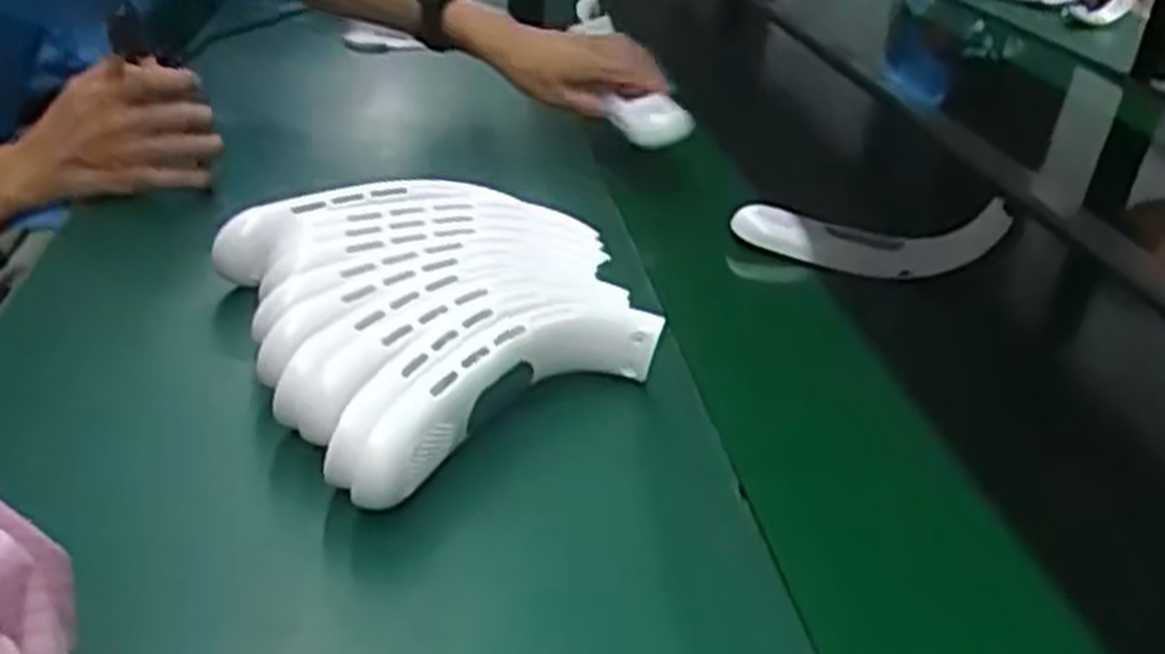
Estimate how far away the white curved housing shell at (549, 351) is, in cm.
53.1
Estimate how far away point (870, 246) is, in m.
0.789
